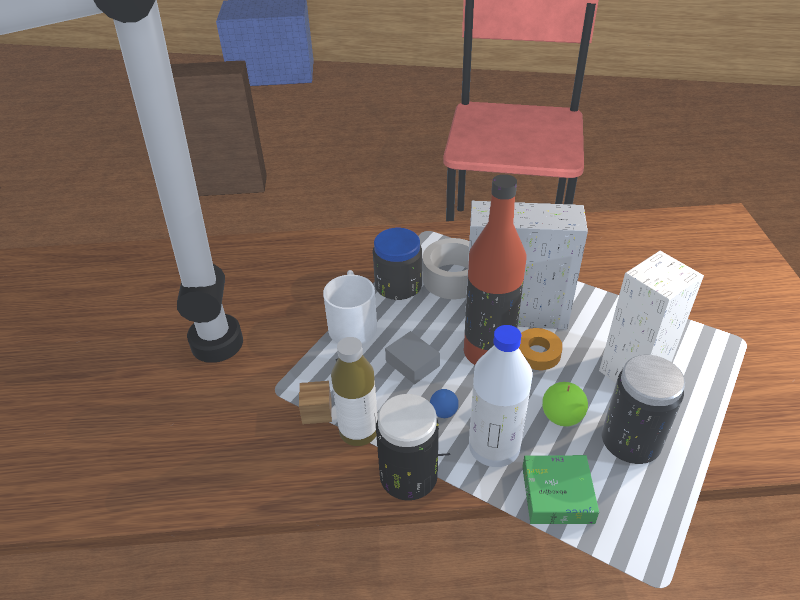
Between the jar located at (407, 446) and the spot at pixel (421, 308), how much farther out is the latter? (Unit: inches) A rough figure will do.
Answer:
Approximately 13 inches
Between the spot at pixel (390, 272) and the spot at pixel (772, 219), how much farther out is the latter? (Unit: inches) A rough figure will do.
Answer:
Approximately 61 inches
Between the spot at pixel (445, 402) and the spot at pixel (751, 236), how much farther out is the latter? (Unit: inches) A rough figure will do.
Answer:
Approximately 12 inches
